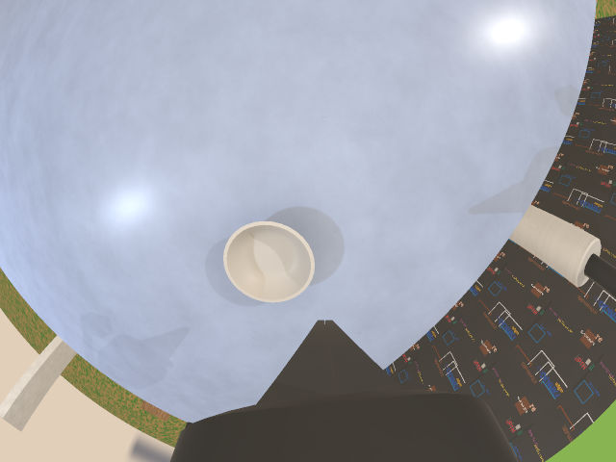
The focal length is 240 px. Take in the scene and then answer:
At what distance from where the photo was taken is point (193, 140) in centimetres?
17.5

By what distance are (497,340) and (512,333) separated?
3.9cm

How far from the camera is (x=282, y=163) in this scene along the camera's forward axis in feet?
0.601

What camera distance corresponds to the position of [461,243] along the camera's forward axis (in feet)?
0.681

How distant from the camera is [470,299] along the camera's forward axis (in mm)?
510

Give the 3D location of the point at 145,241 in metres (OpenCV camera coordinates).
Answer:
(-0.163, 0.010, 0.208)

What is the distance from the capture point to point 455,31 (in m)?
0.135

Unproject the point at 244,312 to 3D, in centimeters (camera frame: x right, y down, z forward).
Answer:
(-6.5, 8.4, 23.6)

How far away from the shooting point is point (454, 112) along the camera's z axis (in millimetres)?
164

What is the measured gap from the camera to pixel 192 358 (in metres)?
0.270

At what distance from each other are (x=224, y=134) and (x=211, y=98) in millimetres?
33

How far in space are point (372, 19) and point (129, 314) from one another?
0.412 metres

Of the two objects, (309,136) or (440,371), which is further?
(440,371)

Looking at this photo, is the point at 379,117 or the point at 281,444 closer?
the point at 281,444

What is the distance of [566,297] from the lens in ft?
0.873

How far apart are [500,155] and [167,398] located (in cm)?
60.8

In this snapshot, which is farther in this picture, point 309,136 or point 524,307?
point 524,307
